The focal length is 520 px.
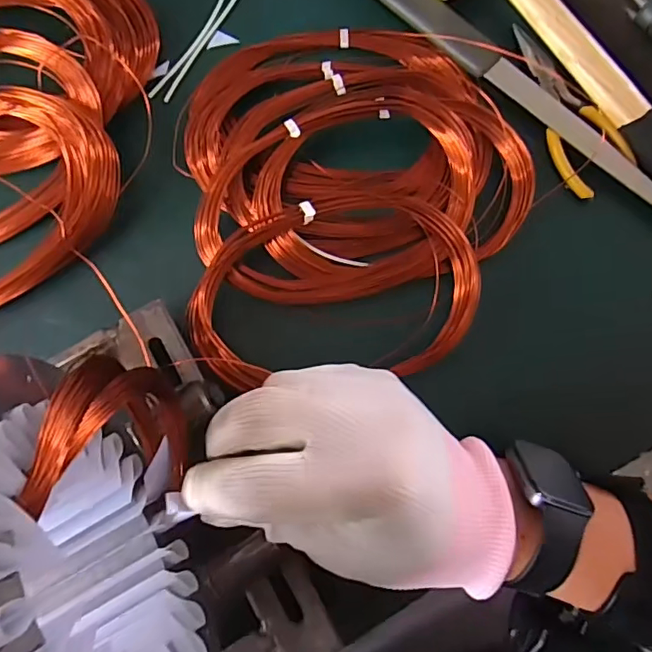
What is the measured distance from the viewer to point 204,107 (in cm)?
32.0

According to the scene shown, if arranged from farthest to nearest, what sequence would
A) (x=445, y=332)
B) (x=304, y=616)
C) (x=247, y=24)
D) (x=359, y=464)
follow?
(x=247, y=24), (x=445, y=332), (x=304, y=616), (x=359, y=464)

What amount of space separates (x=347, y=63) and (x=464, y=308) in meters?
0.172

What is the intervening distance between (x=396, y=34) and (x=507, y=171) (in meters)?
0.117

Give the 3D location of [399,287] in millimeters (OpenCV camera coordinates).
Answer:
(44, -24, 305)

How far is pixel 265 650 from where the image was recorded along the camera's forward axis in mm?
264

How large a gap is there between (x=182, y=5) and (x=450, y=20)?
0.175 meters

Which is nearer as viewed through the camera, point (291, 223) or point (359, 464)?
point (359, 464)

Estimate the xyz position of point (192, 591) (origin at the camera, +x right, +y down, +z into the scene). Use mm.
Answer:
(-53, 107, 224)

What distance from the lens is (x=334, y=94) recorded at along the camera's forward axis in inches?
12.25

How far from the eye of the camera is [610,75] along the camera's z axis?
0.956ft

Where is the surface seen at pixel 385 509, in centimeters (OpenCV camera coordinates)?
(2.2, 6.4, 18.9)

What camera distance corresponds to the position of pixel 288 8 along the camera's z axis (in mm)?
334

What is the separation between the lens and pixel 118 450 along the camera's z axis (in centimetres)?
22.2

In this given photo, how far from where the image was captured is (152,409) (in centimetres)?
22.5

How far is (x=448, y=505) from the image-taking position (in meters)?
0.207

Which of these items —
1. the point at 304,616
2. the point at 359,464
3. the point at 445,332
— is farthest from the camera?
the point at 445,332

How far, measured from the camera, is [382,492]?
18.8 centimetres

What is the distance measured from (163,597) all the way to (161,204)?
0.227 metres

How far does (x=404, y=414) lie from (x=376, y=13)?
0.263 meters

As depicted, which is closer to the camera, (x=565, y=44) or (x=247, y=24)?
(x=565, y=44)

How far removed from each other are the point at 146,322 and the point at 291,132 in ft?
0.440
